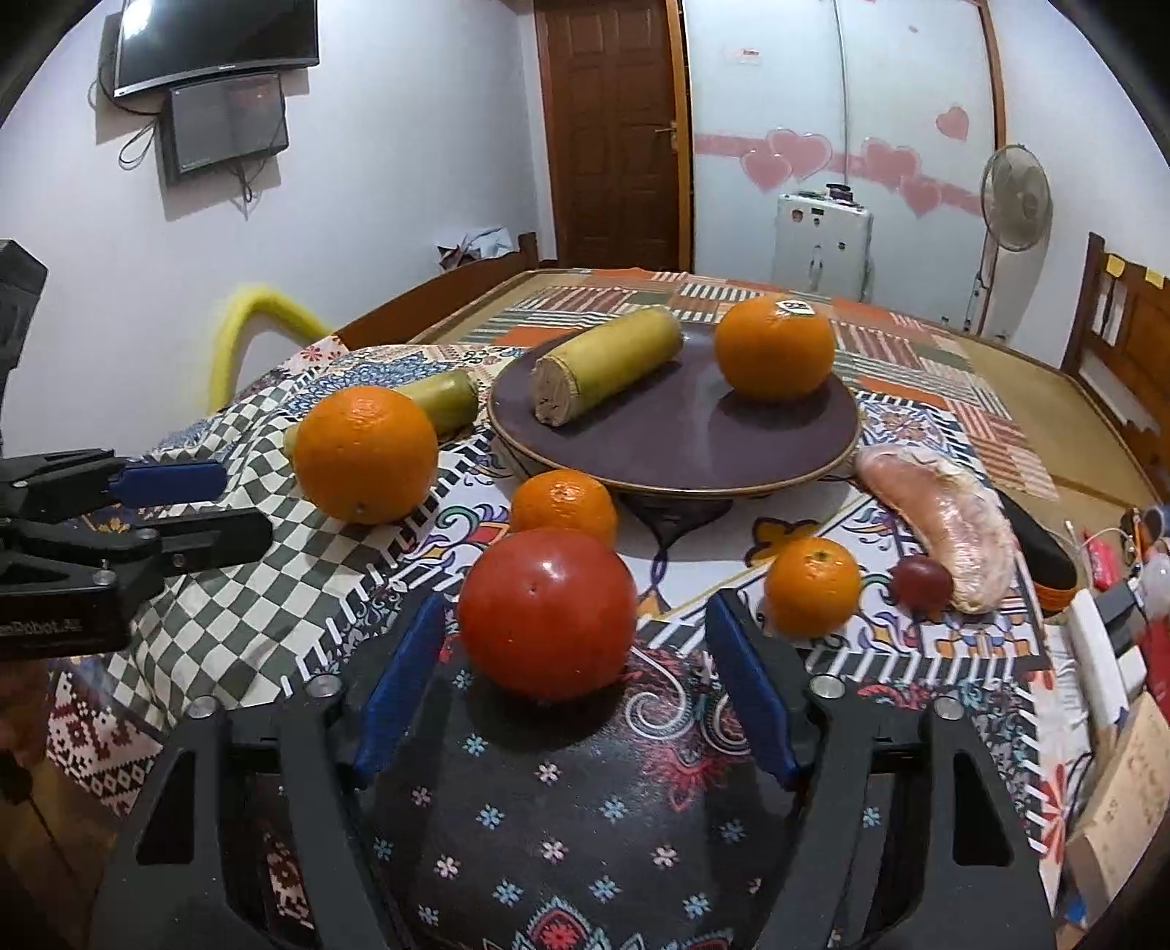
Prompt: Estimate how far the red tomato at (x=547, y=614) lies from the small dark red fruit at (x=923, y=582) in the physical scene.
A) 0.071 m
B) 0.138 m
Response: B)

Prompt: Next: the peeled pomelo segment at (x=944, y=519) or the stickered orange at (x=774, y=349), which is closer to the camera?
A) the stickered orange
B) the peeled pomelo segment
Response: B)

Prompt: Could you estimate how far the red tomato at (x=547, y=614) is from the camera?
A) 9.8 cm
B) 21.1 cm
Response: A)

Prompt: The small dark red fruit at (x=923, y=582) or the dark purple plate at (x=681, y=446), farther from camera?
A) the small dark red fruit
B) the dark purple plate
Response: B)

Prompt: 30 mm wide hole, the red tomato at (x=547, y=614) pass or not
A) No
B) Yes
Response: A)

